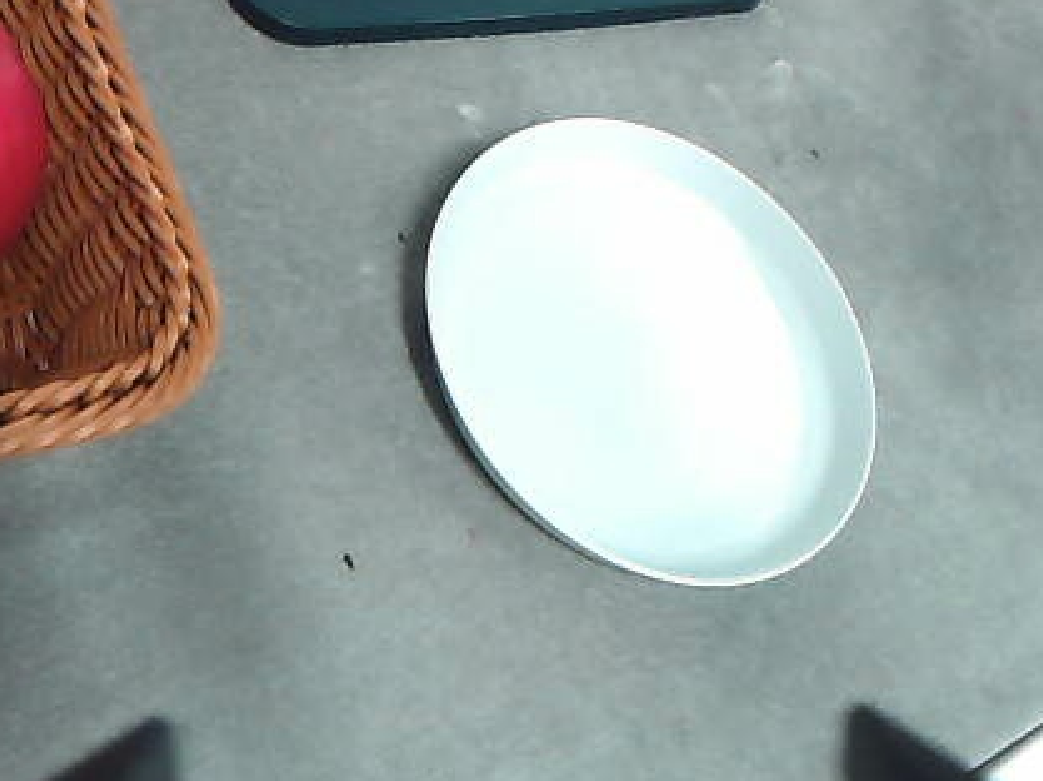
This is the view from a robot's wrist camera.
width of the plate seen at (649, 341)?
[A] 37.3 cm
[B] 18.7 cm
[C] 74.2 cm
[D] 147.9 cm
B
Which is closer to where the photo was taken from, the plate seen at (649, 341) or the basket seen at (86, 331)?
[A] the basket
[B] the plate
A
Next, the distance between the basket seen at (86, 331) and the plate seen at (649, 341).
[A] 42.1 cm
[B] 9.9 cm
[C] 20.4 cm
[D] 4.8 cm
C
